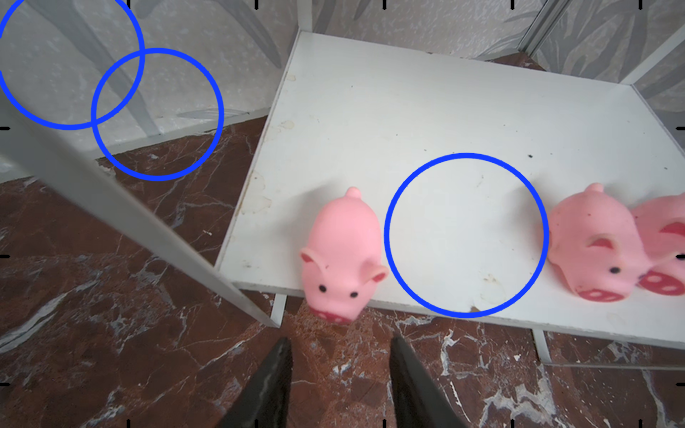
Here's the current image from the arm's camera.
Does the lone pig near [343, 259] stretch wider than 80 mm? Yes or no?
No.
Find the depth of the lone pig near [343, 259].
About 87 mm.
